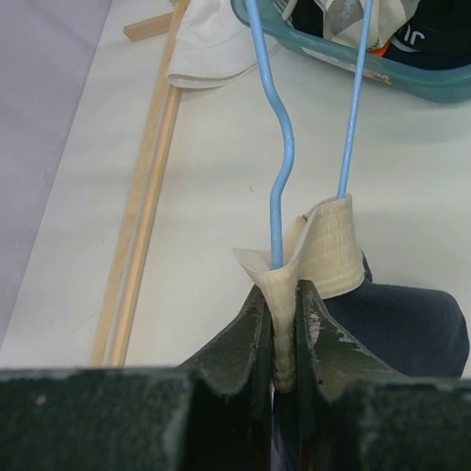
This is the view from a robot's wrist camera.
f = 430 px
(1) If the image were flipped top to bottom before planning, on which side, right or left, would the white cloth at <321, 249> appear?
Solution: right
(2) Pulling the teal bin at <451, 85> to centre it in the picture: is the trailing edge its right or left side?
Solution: right
